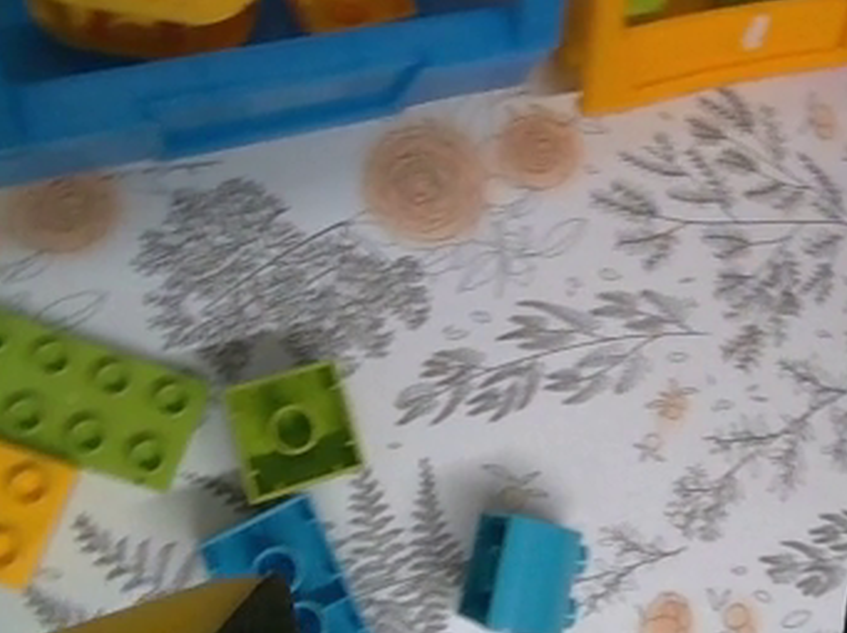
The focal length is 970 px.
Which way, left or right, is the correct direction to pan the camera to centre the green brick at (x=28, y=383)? Left.
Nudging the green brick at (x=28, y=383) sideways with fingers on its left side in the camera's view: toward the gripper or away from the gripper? Toward the gripper.
